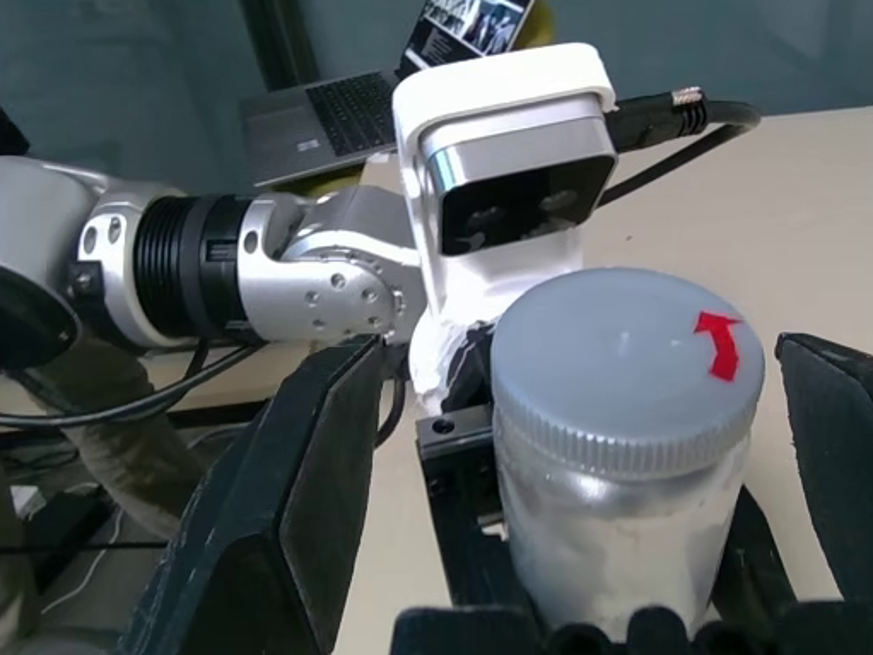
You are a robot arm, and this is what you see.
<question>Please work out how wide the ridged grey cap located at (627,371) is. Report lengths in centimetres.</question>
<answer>4.1 cm</answer>
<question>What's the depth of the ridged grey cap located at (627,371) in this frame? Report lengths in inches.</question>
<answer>4.1 in</answer>
